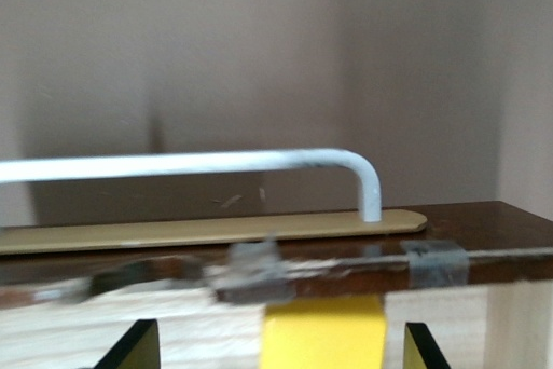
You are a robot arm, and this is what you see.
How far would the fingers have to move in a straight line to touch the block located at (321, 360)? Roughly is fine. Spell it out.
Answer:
Two centimetres.
